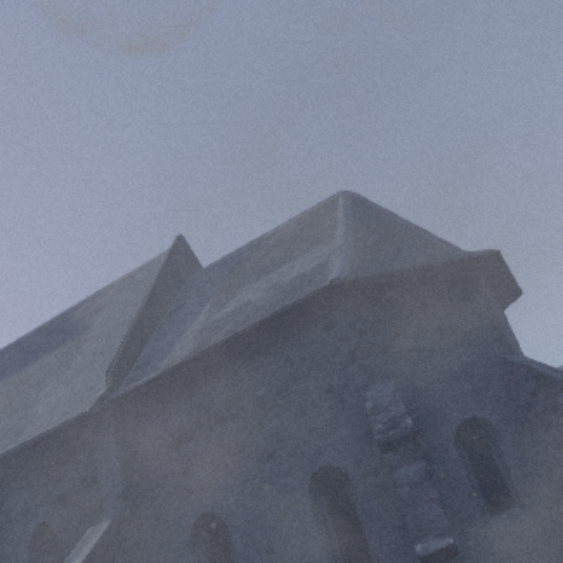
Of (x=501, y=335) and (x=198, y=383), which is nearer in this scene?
(x=501, y=335)

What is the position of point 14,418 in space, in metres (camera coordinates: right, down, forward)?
(-6.78, 3.66, 15.96)

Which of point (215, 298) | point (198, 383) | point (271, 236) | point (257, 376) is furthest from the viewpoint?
point (271, 236)

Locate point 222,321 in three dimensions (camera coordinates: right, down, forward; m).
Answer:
(-1.26, 0.97, 13.44)

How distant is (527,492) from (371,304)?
4785mm

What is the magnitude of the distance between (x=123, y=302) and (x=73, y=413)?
519cm

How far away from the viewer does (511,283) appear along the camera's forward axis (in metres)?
13.6

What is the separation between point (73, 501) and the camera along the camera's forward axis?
43.1 feet

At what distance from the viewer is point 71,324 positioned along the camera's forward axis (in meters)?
19.7

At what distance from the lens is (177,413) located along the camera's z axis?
12.7 m

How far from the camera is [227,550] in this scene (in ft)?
37.4

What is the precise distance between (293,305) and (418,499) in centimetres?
441

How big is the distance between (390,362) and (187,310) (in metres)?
6.83

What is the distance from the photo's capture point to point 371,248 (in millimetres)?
12780

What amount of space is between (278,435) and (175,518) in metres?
2.92

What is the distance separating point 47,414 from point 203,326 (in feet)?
14.5

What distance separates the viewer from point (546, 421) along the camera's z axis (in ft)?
32.9

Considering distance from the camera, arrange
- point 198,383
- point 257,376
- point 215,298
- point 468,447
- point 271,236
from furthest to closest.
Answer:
point 271,236
point 215,298
point 198,383
point 257,376
point 468,447

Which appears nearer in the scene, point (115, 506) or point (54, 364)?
point (115, 506)

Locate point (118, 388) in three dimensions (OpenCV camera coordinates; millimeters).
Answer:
(-3668, 2573, 13855)

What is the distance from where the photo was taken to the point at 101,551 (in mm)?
11425

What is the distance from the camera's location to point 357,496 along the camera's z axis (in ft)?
33.6
